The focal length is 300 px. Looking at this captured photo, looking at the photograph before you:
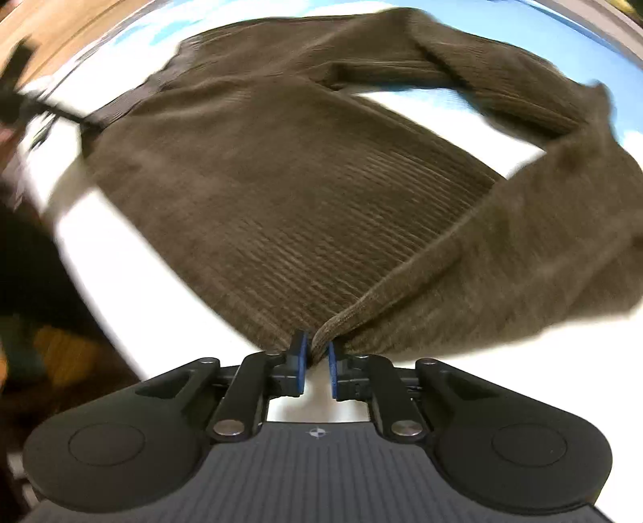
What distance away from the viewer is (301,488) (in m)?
0.042

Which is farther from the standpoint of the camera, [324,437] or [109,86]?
[109,86]

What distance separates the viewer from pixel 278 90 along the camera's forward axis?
0.866 feet

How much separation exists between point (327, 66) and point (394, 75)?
2.83 inches

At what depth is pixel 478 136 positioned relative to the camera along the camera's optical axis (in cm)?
22.4

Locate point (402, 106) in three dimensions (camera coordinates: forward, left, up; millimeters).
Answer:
(246, -77, 157)

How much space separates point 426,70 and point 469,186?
15.7 centimetres

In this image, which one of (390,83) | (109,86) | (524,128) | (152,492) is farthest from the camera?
(109,86)

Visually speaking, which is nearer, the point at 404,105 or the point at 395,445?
the point at 395,445

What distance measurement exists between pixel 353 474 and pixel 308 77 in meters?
0.331

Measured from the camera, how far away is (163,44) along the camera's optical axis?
503 mm

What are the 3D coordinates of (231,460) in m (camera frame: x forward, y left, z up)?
(0.047, 0.017, -0.035)

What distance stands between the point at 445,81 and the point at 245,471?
0.348 m

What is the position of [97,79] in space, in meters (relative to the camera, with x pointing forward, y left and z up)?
(0.515, 0.607, 0.527)

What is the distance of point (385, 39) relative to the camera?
27.7 centimetres

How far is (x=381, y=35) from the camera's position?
0.911ft

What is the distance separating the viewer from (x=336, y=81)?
27.2 cm

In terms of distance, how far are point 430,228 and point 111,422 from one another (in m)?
0.192

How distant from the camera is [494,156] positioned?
214 mm

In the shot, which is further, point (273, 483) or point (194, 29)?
point (194, 29)

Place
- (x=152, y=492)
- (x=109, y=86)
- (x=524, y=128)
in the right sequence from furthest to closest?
(x=109, y=86) → (x=524, y=128) → (x=152, y=492)

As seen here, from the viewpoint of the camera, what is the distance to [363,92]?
25.9 centimetres

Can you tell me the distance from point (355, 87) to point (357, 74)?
0.020m
